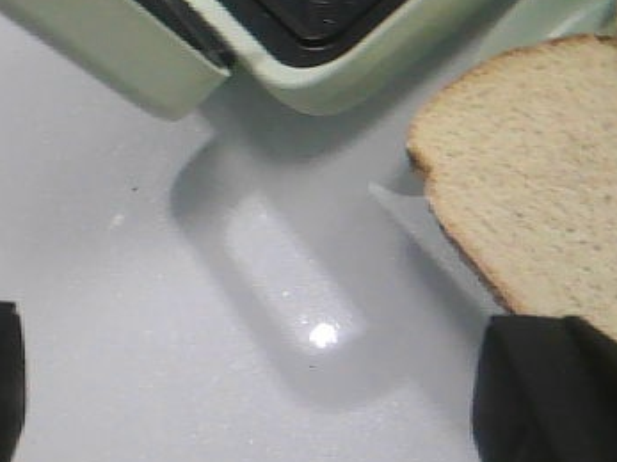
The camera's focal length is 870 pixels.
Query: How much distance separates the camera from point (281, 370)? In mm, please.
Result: Looks like 361 mm.
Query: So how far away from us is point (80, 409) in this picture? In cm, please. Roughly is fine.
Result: The depth is 40 cm.
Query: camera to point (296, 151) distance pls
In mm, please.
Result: Roughly 408 mm from the viewpoint.
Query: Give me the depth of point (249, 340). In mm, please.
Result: 374 mm, roughly.
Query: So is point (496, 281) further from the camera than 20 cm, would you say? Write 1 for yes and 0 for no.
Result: 1
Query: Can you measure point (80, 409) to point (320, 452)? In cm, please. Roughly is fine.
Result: About 12 cm apart.
